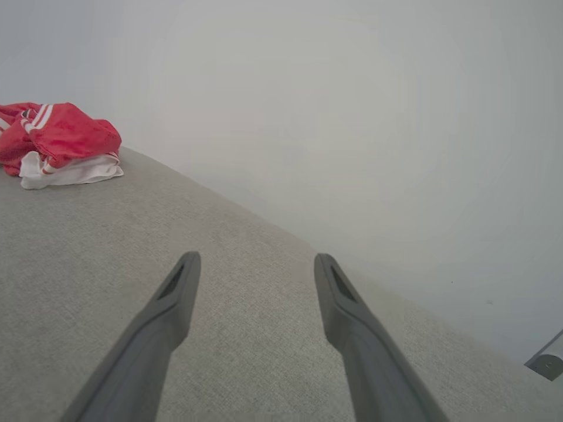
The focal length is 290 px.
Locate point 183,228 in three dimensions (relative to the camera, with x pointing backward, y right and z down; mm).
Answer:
(-322, -113, 21)

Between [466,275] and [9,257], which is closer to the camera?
[9,257]

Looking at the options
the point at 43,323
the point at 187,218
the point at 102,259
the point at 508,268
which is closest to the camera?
the point at 43,323

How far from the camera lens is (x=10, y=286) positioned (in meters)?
0.196

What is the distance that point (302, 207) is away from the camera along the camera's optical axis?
0.613 meters

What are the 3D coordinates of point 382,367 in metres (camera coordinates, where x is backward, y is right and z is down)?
(-0.066, 0.022, 0.035)

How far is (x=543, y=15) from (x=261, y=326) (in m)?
0.478

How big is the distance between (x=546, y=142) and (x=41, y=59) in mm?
1183

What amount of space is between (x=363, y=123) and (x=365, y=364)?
0.491 meters

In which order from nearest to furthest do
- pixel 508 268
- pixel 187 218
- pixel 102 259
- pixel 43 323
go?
pixel 43 323, pixel 102 259, pixel 187 218, pixel 508 268

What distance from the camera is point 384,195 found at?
0.530 metres

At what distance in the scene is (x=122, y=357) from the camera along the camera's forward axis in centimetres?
6.0

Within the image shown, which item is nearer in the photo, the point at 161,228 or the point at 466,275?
the point at 161,228

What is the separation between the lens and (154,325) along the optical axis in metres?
0.071

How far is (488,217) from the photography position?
46.4 centimetres

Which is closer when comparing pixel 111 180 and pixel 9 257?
pixel 9 257

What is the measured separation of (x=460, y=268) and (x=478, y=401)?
12.22 inches

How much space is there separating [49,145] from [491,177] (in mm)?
588

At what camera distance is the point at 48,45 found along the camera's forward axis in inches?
30.25

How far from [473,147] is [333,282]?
450 mm

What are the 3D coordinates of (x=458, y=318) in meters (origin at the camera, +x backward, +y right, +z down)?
(-0.534, 0.311, 0.190)

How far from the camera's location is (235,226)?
14.44 inches

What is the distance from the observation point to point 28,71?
76.5 cm
